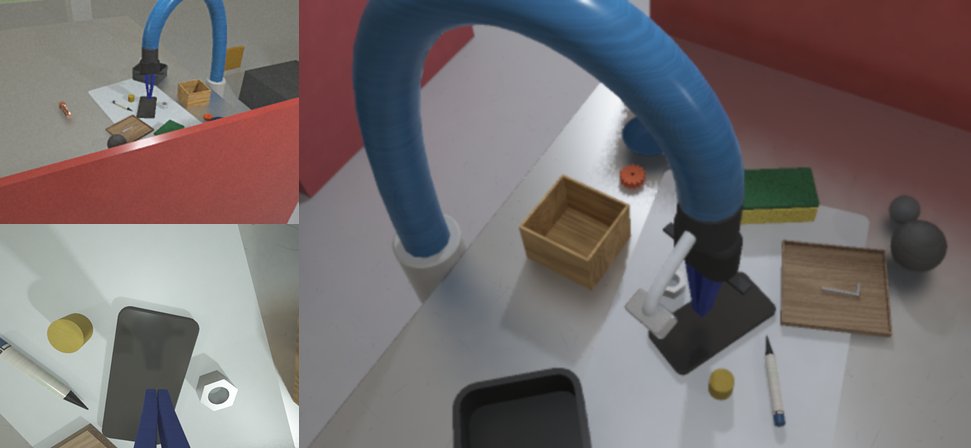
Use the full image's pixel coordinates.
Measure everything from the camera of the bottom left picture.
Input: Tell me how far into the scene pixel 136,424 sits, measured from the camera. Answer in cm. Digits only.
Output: 18.1
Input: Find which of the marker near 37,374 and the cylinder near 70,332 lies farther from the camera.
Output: marker
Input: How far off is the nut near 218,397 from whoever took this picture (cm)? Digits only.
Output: 17.0
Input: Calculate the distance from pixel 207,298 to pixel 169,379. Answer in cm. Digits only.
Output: 8.4
